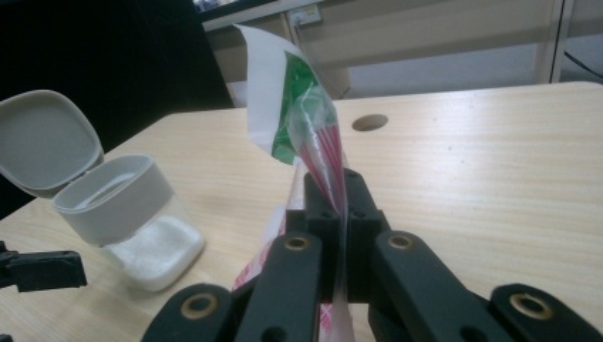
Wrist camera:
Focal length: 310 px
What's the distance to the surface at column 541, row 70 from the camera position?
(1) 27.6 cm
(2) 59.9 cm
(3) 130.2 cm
3

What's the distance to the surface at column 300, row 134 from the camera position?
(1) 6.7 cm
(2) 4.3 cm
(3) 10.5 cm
3

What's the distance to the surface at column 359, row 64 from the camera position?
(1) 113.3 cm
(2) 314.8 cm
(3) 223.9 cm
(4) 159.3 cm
4

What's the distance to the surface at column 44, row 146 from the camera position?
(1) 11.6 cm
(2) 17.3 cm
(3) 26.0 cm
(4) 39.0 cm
3

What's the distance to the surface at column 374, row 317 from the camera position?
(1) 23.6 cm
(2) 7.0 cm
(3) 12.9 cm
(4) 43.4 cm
2

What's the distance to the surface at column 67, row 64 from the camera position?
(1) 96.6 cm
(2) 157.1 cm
1

